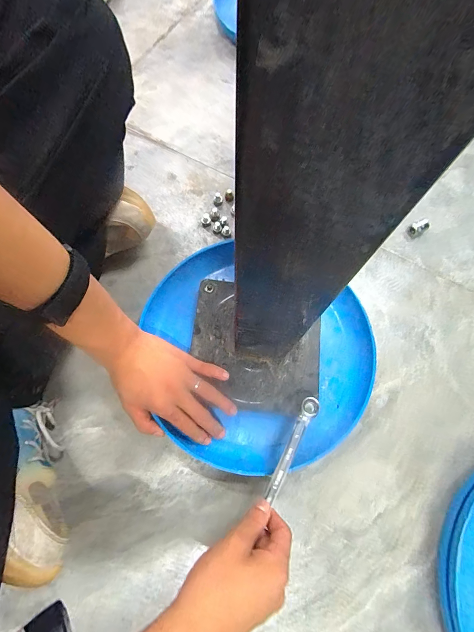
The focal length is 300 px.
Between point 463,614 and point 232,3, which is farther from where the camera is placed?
point 232,3

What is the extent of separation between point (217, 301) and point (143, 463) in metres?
0.215

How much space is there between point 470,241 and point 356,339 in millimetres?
269

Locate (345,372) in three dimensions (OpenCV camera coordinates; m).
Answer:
(0.141, 0.073, 0.390)

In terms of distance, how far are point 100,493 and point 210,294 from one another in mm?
268

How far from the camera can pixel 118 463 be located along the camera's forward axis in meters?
0.355

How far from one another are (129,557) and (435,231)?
1.995 feet

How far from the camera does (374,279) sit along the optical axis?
44.7 cm

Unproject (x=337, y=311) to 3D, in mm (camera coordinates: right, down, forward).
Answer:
(136, -6, 403)

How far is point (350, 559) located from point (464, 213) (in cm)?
52.7

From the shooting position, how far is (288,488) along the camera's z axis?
351 millimetres

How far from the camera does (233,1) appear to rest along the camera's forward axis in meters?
0.599

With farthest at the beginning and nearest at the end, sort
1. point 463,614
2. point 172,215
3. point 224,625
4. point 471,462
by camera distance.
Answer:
point 172,215
point 471,462
point 463,614
point 224,625

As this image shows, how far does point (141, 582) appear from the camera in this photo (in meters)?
0.320

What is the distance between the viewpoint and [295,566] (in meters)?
0.329

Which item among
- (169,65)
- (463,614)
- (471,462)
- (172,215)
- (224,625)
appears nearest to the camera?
(224,625)

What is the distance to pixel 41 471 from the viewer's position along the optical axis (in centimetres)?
30.5

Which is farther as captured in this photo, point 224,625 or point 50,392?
point 50,392

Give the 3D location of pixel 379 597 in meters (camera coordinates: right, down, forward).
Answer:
(0.154, 0.304, 0.324)

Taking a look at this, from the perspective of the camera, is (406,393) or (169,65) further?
(169,65)

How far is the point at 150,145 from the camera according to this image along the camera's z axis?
0.511 meters

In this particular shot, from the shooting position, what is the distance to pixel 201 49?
592 millimetres

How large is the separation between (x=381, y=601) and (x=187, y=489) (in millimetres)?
239
